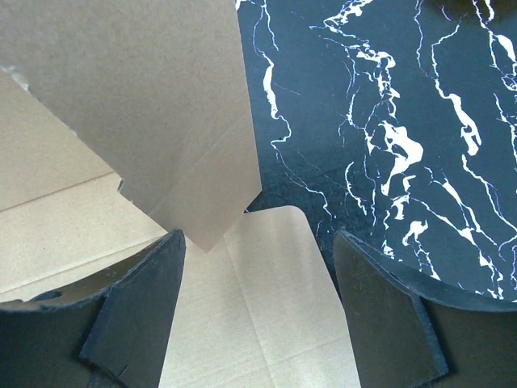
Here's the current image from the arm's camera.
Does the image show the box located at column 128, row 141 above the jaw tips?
yes
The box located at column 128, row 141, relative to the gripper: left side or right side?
left
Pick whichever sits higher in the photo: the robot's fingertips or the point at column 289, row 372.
the robot's fingertips
